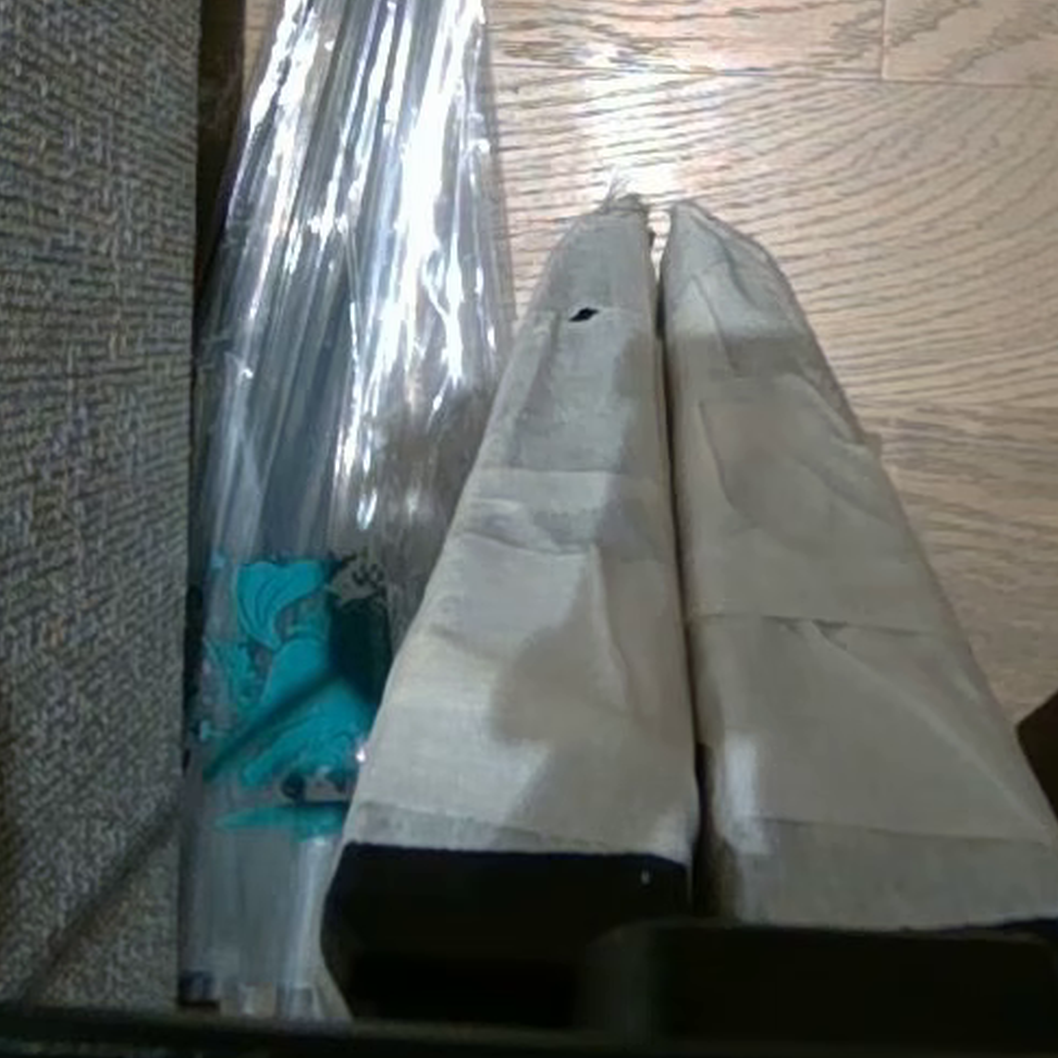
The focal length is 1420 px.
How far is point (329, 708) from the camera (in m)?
0.50
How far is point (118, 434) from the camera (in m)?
0.39
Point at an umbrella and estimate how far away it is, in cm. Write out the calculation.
Position in the image: (355, 284)
Opposite edges: (219, 249), (501, 280)
Span in pixels = √((501 - 219)² + (280 - 249)²) = 284 px
Physical span ≈ 11.0 cm
Depth = focal length · physical span / span in pixels = 1420 · 11.0 / 284 = 55.0 cm
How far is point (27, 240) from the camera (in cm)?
31.7
